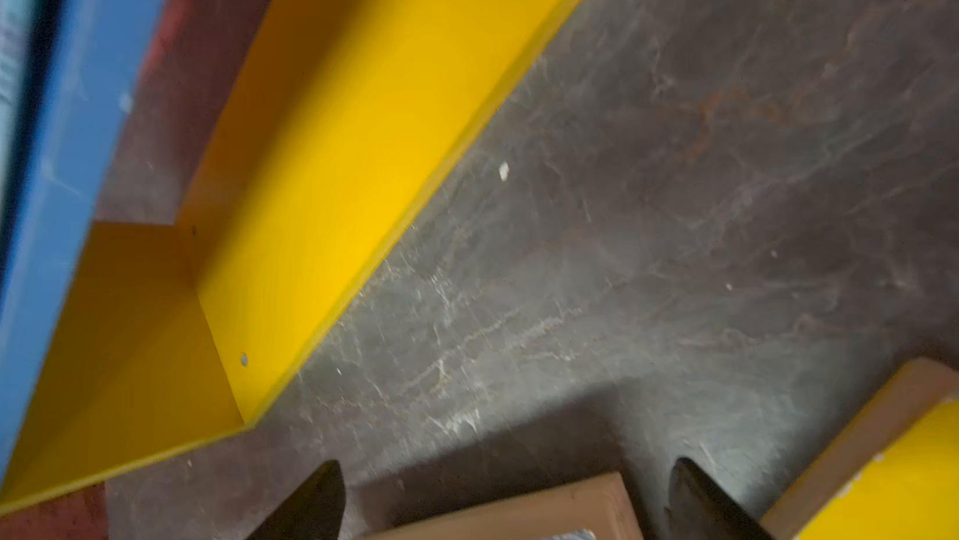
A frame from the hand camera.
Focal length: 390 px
Which of left or right would make the claim 'the yellow book @ [945, 498] isn't on the gripper's ___' the truth, judging by the camera view? left
In a 1x2 grid whose cells are indexed by increasing x, which cell contains the yellow book @ [945, 498], column 1 or column 0? column 1
